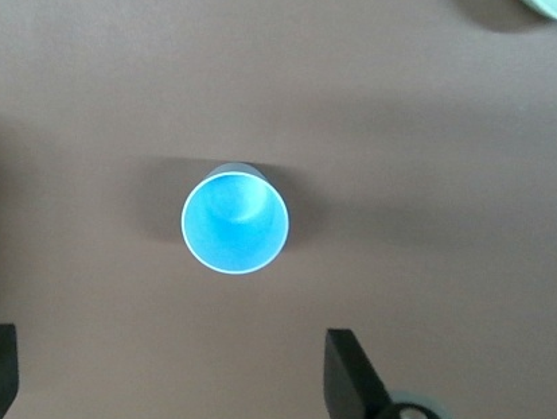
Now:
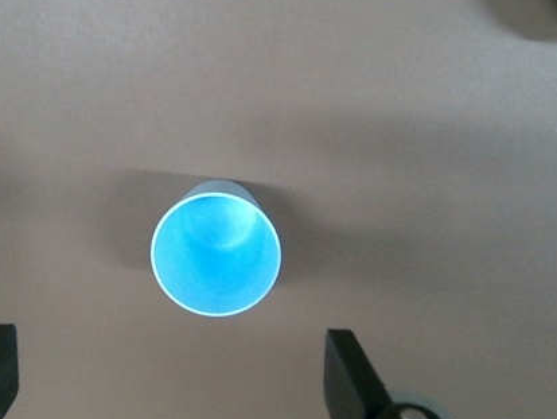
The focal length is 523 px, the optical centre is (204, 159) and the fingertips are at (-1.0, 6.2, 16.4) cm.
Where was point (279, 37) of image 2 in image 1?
[280, 39]
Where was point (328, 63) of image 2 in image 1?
[323, 59]
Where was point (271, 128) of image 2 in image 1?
[276, 117]
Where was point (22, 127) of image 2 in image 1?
[65, 125]
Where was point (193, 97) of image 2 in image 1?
[209, 94]
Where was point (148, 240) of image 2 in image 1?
[177, 216]
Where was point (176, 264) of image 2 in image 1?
[202, 234]
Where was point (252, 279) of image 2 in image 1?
[265, 244]
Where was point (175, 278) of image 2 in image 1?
[202, 245]
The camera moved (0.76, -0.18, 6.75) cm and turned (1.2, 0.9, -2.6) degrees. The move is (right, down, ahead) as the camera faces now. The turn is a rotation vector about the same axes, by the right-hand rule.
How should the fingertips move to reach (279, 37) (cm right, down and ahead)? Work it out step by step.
In image 1: (280, 39)
Lens distortion: small
Without the rotation = (280, 39) rotated by (-1.2, -0.9, 2.6) degrees = (276, 54)
Disparity in y = 54 - 37 = 17 px
Pixels from centre = 54 - 159 = -105 px
Depth = (focal length * move down - pixels from centre * move ahead) / disparity = (523 * (-0.18) - (-105) * 6.75) / 17 = (-94.14 - (-708.75)) / 17 = 614.61 / 17 = 36.2 cm
Right of the camera = (x - centre x) * depth / focal length = (279 - 204) * 36.2 / 523 = 5.2 cm
Down from the camera = (y - centre y) * depth / focal length = (37 - 159) * 36.2 / 523 = -8.4 cm
From the fingertips = (right, down, depth) - fingertips = (5.2, -8.4, 36.2) - (-1.0, 6.2, 16.4) = (6.2, -14.6, 19.8) cm
Would the fingertips close on that exact spot? no
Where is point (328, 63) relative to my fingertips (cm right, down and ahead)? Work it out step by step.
In image 1: (323, 59)
Lens distortion: small
Without the rotation = (323, 59) rotated by (-1.2, -0.9, 2.6) degrees = (318, 76)
Disparity in y = 76 - 63 = 13 px
Pixels from centre = 76 - 159 = -83 px
Depth = (focal length * move down - pixels from centre * move ahead) / disparity = (523 * (-0.18) - (-83) * 6.75) / 13 = (-94.14 - (-560.25)) / 13 = 466.11 / 13 = 35.9 cm
Right of the camera = (x - centre x) * depth / focal length = (328 - 204) * 35.9 / 523 = 8.5 cm
Down from the camera = (y - centre y) * depth / focal length = (63 - 159) * 35.9 / 523 = -6.6 cm
From the fingertips = (right, down, depth) - fingertips = (8.5, -6.6, 35.9) - (-1.0, 6.2, 16.4) = (9.5, -12.8, 19.5) cm
Would the fingertips close on that exact spot? no
